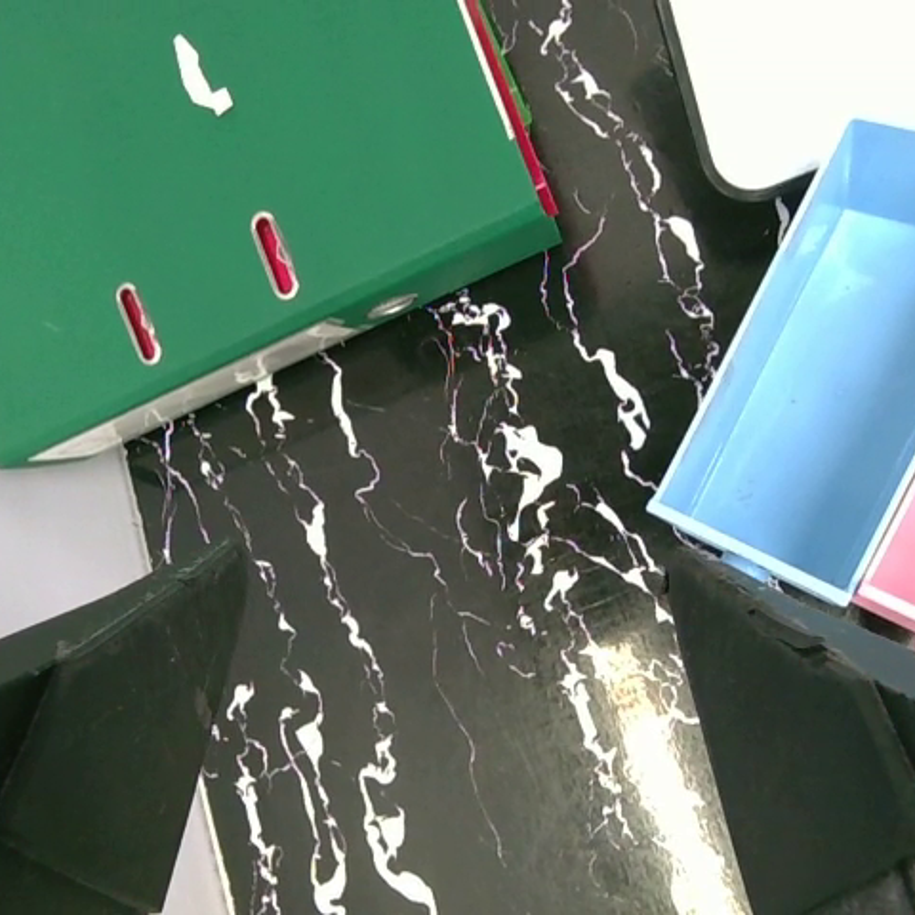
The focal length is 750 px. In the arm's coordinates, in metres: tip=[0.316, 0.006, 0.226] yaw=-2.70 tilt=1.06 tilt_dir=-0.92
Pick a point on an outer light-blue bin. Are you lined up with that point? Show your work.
Outer light-blue bin: pixel (914, 227)
Where the gripper would land, going straight down: (614, 575)
Gap right in the picture ≈ 0.134 m
Gap up in the picture ≈ 0.151 m
Picture right, in the arm's axes = (cos(yaw), sin(yaw)) = (cos(-2.70), sin(-2.70)) = (-0.904, -0.427)
Picture up, in the arm's axes = (-sin(yaw), cos(yaw)) = (0.427, -0.904)
Move = gap right * picture right + gap up * picture up = 0.134 * (-0.904, -0.427) + 0.151 * (0.427, -0.904) = (-0.057, -0.194) m
Target = tip + move = (0.316, 0.006) + (-0.057, -0.194) = (0.259, -0.188) m
Length of the move = sqrt((-0.057)^2 + (-0.194)^2) = 0.202 m
Lined up (within 0.02 m)? 0.202 >= 0.02, so no
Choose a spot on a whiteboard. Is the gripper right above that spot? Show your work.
Whiteboard: pixel (774, 75)
Where the gripper would land, going straight down: (614, 575)
Gap right in the picture ≈ 0.080 m
Gap up in the picture ≈ 0.218 m
Picture right, in the arm's axes = (cos(yaw), sin(yaw)) = (cos(-2.70), sin(-2.70)) = (-0.904, -0.427)
Picture up, in the arm's axes = (-sin(yaw), cos(yaw)) = (0.427, -0.904)
Move = gap right * picture right + gap up * picture up = 0.080 * (-0.904, -0.427) + 0.218 * (0.427, -0.904) = (0.021, -0.231) m
Target = tip + move = (0.316, 0.006) + (0.021, -0.231) = (0.337, -0.225) m
Length of the move = sqrt(0.021^2 + (-0.231)^2) = 0.232 m
Lined up (within 0.02 m)? 0.232 >= 0.02, so no
